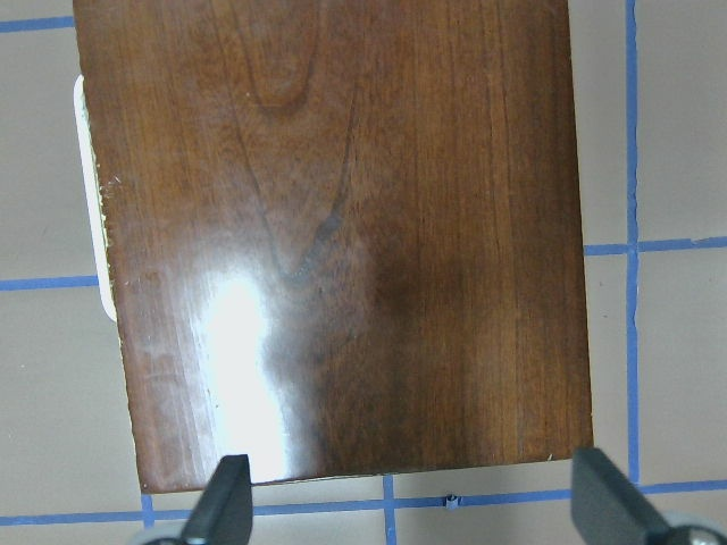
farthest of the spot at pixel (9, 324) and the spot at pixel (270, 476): spot at pixel (9, 324)
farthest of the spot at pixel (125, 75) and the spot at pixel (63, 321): spot at pixel (63, 321)
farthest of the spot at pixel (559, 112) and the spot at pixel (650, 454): spot at pixel (650, 454)
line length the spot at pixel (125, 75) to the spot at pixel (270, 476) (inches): 9
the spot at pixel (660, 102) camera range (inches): 19
